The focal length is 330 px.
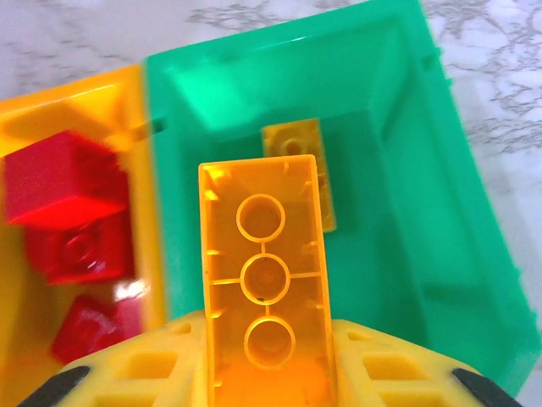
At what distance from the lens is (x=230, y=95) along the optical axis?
0.167 m

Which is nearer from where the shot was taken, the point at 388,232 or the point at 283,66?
the point at 283,66

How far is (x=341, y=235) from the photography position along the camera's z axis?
193 millimetres

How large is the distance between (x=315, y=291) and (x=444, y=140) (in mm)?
80

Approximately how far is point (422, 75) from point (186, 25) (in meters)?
0.186

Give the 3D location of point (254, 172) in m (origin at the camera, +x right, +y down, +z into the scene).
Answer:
(-0.004, -0.009, 0.089)

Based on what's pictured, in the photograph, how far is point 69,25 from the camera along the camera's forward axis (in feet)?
0.853

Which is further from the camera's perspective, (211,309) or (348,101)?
(348,101)

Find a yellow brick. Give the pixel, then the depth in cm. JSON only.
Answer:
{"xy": [267, 271], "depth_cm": 8.5}

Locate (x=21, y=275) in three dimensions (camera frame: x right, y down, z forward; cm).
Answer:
(-14.2, 3.9, 18.8)

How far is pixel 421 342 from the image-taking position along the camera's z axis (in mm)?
176

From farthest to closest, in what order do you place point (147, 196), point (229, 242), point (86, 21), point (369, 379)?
point (86, 21) > point (147, 196) > point (229, 242) > point (369, 379)

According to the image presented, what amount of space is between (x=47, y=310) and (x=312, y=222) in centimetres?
19.4

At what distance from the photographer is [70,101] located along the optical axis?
15.1cm

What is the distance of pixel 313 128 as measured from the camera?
0.602 feet

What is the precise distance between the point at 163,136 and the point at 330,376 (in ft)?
0.353

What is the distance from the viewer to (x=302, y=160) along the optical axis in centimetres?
9.0

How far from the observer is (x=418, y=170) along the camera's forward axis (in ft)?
0.485
